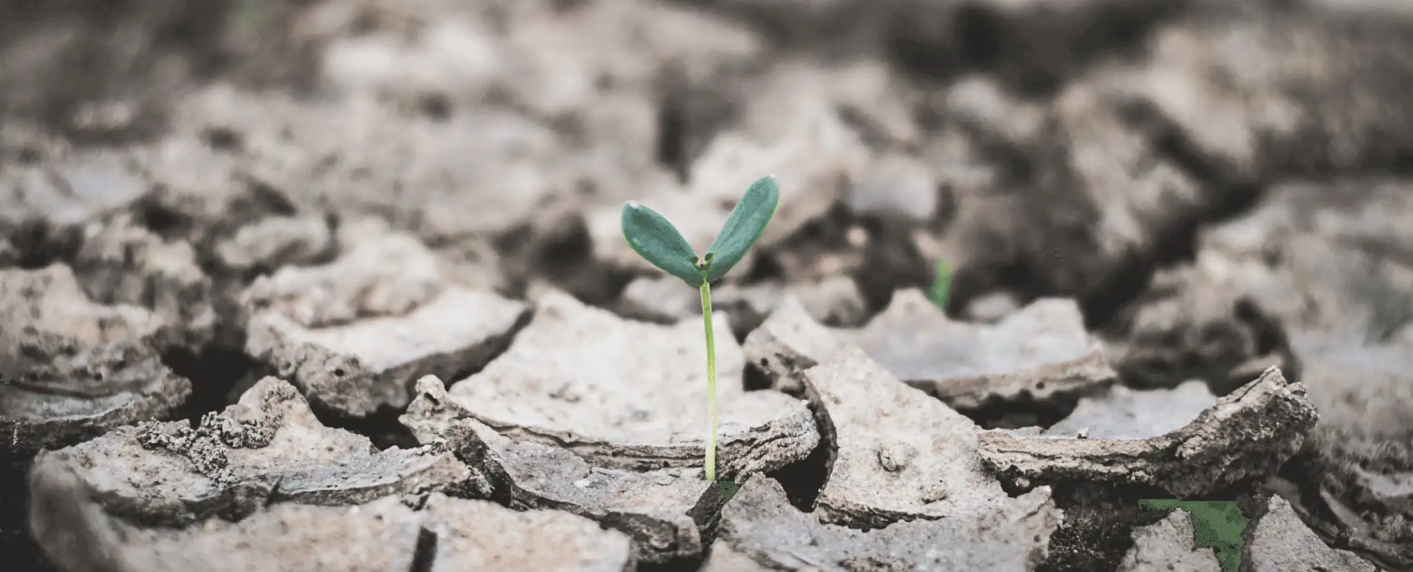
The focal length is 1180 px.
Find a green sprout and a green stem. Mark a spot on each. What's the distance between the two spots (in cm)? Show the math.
Green sprout: at (705, 266), depth ≈ 19.4 cm
Green stem: at (710, 383), depth ≈ 19.7 cm
Gap across the image ≈ 1.9 cm
Depth gap = 19.7 - 19.4 = 0.3 cm
Distance = √(gap across the image² + depth gap²) = √(1.9² + 0.3²) = 1.9 cm
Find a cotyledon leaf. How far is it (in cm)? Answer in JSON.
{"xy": [744, 226], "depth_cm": 19.5}
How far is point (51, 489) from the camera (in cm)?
17.2
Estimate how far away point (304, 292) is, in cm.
24.4
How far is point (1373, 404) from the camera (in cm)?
23.2
